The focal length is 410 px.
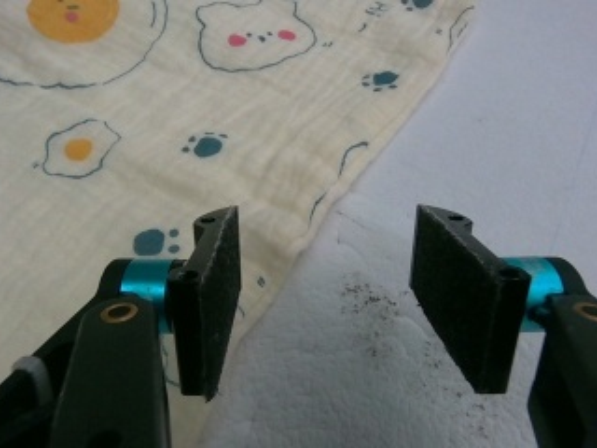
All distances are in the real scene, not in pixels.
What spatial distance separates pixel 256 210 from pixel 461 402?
0.269ft

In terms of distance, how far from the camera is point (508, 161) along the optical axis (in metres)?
0.148

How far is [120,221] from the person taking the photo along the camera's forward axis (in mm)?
134

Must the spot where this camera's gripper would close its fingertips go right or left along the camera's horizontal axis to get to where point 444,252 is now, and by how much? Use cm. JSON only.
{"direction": "right", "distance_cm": 2.6}

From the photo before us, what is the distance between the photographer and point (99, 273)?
124 millimetres

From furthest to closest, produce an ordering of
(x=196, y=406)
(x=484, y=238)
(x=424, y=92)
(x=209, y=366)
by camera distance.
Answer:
(x=424, y=92), (x=484, y=238), (x=196, y=406), (x=209, y=366)

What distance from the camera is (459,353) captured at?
8.2cm

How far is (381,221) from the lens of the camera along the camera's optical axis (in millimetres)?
135

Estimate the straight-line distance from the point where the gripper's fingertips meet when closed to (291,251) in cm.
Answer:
1.8

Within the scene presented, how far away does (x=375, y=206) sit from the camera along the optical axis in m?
0.138

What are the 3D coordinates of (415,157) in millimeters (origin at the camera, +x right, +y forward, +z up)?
(42, 149, 24)

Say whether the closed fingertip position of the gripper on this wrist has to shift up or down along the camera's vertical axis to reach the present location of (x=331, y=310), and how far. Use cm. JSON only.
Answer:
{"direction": "down", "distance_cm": 1.9}

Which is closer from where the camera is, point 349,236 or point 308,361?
point 308,361

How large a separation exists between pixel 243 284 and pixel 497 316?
0.239ft

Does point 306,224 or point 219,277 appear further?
point 306,224

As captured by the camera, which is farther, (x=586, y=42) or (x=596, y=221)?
(x=586, y=42)

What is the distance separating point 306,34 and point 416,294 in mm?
133

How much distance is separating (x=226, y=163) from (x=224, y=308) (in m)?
0.076

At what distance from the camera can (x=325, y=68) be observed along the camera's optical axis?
0.579 ft

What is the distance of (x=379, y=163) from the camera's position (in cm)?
14.8

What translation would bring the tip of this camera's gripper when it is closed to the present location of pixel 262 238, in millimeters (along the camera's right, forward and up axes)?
(-17, 18, 2)

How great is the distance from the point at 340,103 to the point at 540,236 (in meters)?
0.087

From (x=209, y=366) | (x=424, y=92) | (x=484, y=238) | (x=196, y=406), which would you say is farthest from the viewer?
(x=424, y=92)

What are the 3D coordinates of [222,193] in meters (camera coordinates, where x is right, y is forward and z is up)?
(-0.026, 0.141, 0.011)

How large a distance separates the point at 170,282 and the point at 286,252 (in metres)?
0.061

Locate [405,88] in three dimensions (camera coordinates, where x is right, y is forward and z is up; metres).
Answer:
(0.044, 0.169, 0.056)

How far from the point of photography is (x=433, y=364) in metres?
0.110
